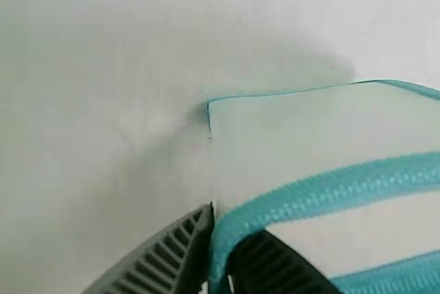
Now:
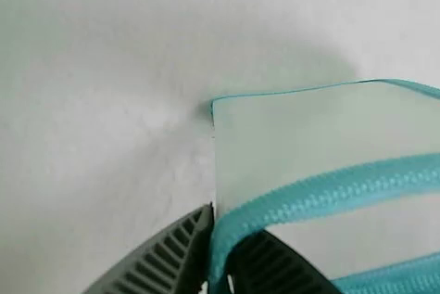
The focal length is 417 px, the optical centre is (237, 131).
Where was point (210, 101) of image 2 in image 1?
[206, 102]
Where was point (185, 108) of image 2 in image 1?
[180, 113]
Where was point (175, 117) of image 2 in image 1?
[170, 121]
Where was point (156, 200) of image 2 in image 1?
[152, 205]
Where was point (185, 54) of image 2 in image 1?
[179, 58]
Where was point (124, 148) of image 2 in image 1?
[120, 154]
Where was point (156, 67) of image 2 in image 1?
[149, 72]
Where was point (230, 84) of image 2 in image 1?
[223, 88]
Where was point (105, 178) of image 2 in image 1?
[101, 184]
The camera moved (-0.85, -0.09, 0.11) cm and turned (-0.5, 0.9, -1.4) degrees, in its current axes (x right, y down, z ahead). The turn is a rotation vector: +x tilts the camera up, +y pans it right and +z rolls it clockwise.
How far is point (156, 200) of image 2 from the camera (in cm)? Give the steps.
Match in image 1: (152, 205)
Lens distortion: small
Without the rotation = (152, 205) rotated by (0.5, -0.9, 1.4) degrees = (144, 199)
Shift in x = 144 − 156 = -12 px
Pixels from centre = 144 − 237 = -93 px
Depth = (focal length × move right − pixels from centre × move ahead) / shift = (417 × (-0.85) − (-93) × 0.11) / (-12) = (-354.45 − (-10.23)) / (-12) = -344.22 / (-12) = 28.7 cm
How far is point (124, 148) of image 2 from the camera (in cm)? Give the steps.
Match in image 1: (120, 154)
Lens distortion: small
Without the rotation = (120, 154) rotated by (0.5, -0.9, 1.4) degrees = (112, 147)
Shift in x = 112 − 124 = -12 px
Pixels from centre = 112 − 237 = -125 px
Depth = (focal length × move right − pixels from centre × move ahead) / shift = (417 × (-0.85) − (-125) × 0.11) / (-12) = (-354.45 − (-13.75)) / (-12) = -340.7 / (-12) = 28.4 cm
